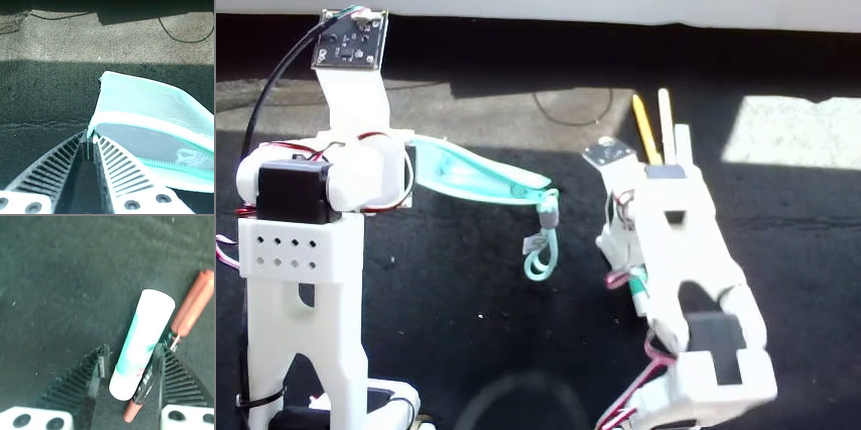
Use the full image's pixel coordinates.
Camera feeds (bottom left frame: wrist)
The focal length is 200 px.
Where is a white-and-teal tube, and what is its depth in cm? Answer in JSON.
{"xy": [143, 334], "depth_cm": 13.1}
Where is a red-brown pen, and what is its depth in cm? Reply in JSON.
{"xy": [195, 305], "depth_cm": 12.8}
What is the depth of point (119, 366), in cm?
15.0
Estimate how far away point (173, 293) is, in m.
0.132
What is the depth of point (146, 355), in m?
0.141
